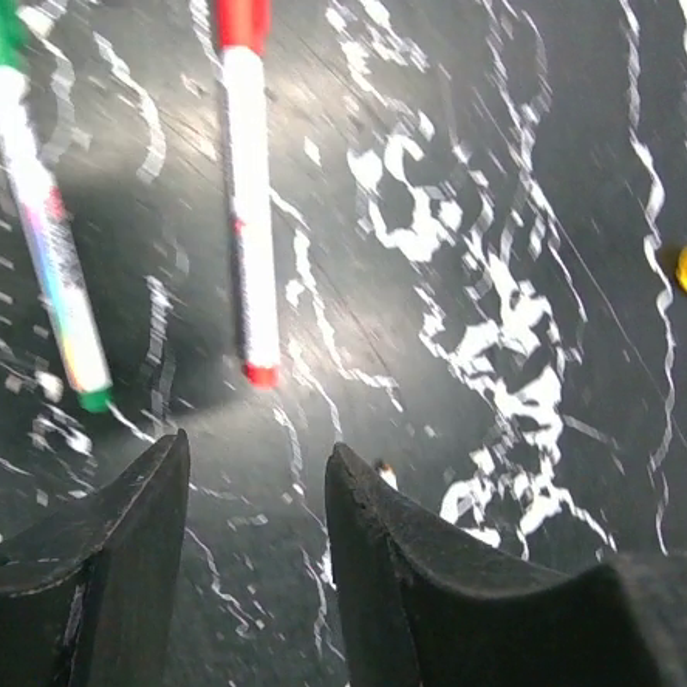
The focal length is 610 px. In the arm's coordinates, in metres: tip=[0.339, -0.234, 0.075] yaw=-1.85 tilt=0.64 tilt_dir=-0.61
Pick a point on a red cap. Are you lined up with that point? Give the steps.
Red cap: pixel (232, 30)
Going straight down, the gripper lands at: (215, 383)
Offset right in the picture ≈ 0.005 m
Offset up in the picture ≈ 0.106 m
Picture right, in the arm's axes = (cos(yaw), sin(yaw)) = (cos(-1.85), sin(-1.85)) = (-0.276, -0.961)
Picture up, in the arm's axes = (-sin(yaw), cos(yaw)) = (0.961, -0.276)
Move = offset right × picture right + offset up × picture up = 0.005 × (-0.276, -0.961) + 0.106 × (0.961, -0.276) = (0.100, -0.034) m
Goal = tip + move = (0.339, -0.234) + (0.100, -0.034) = (0.439, -0.268) m
Length of the move = √(0.100² + (-0.034)²) = 0.106 m
Lined up (within 0.02 m)? 0.106 ≥ 0.02, so no
